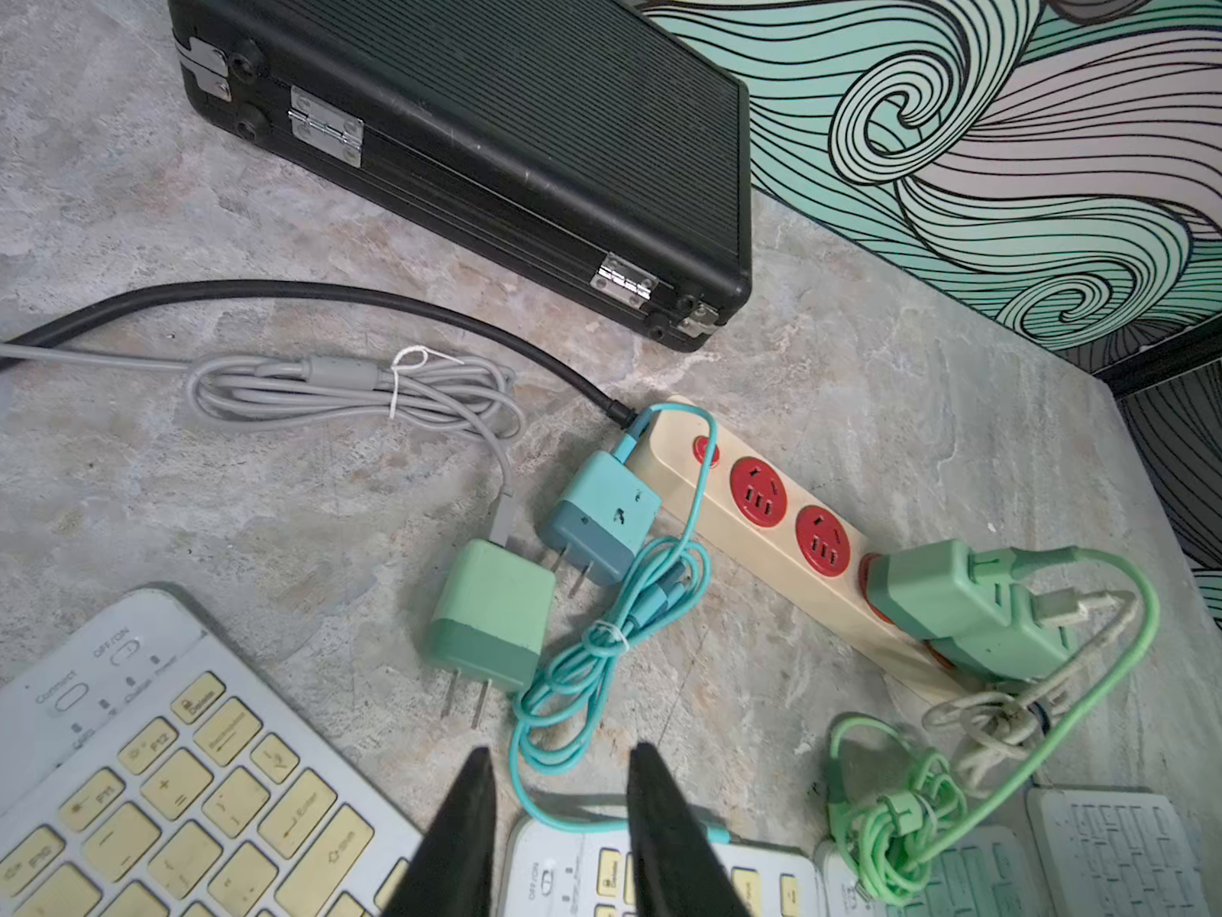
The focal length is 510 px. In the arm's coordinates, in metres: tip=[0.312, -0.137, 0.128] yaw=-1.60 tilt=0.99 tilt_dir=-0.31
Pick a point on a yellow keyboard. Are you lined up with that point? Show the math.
Yellow keyboard: at (202, 813)
Where the gripper would land if it went straight down: (439, 754)
Gap right in the image: about -0.074 m
Gap up in the image: about -0.015 m
Image right, in the arm's axes = (cos(yaw), sin(yaw)) = (cos(-1.60), sin(-1.60)) = (-0.029, -1.000)
Image up, in the arm's axes = (-sin(yaw), cos(yaw)) = (1.000, -0.029)
Move = gap right * image right + gap up * image up = -0.074 * (-0.029, -1.000) + (-0.015) * (1.000, -0.029) = (-0.013, 0.074) m
New position = tip + move = (0.312, -0.137) + (-0.013, 0.074) = (0.299, -0.063) m
Length of the move = sqrt((-0.013)^2 + 0.074^2) = 0.075 m
Lined up (within 0.02 m)? 0.075 >= 0.02, so no
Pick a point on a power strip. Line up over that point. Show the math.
Power strip: at (763, 520)
Where the gripper would land if it went straight down: (439, 754)
Gap right in the image: about 0.152 m
Gap up in the image: about 0.099 m
Image right, in the arm's axes = (cos(yaw), sin(yaw)) = (cos(-1.60), sin(-1.60)) = (-0.029, -1.000)
Image up, in the arm's axes = (-sin(yaw), cos(yaw)) = (1.000, -0.029)
Move = gap right * image right + gap up * image up = 0.152 * (-0.029, -1.000) + 0.099 * (1.000, -0.029) = (0.095, -0.155) m
New position = tip + move = (0.312, -0.137) + (0.095, -0.155) = (0.407, -0.292) m
Length of the move = sqrt(0.095^2 + (-0.155)^2) = 0.182 m
Lined up to begin with (within 0.02 m)? 0.182 >= 0.02, so no
